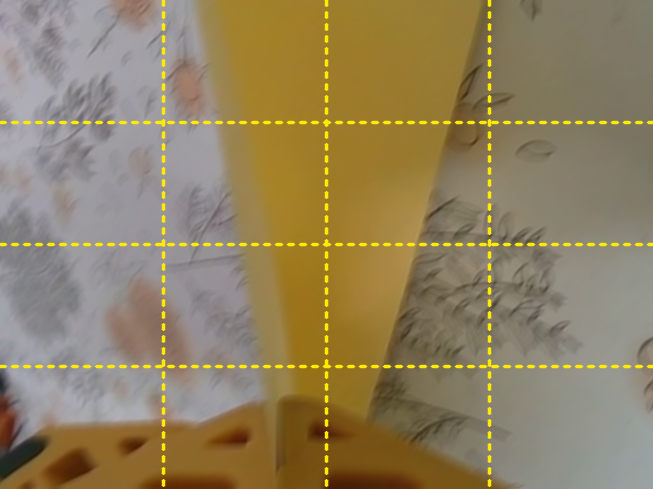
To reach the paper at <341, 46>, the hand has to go right.
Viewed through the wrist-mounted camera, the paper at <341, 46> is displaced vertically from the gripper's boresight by 4 cm up.
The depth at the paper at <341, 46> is 13 cm.
